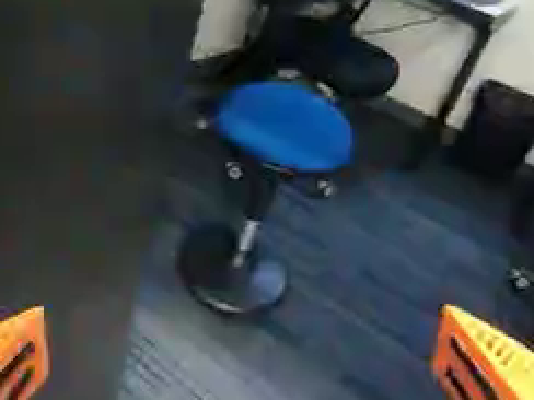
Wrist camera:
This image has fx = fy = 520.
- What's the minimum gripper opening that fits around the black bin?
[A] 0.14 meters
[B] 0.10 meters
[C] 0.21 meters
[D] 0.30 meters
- D
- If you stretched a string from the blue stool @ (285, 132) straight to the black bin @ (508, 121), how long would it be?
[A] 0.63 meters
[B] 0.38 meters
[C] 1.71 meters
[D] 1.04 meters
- C
